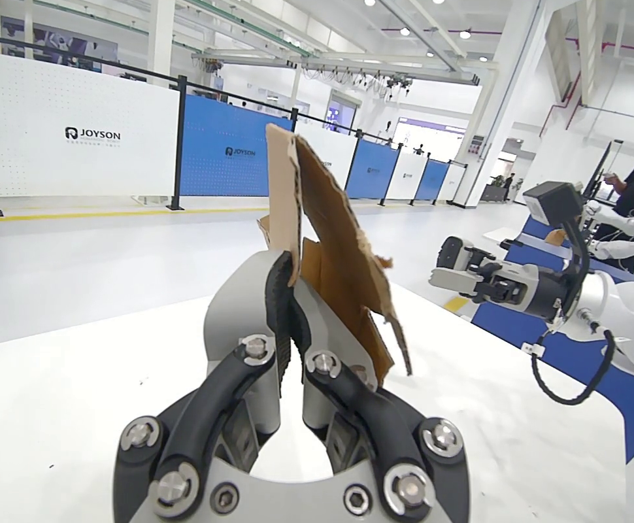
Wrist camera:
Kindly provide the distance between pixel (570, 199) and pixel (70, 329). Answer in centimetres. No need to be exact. 58 centimetres
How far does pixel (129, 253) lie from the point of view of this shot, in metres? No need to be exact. 1.86 metres
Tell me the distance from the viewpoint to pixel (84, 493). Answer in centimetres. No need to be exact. 21 centimetres
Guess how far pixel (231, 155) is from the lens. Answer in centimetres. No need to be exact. 326 centimetres
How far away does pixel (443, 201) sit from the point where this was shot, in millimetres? 6582 millimetres
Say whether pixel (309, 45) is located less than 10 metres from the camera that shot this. Yes
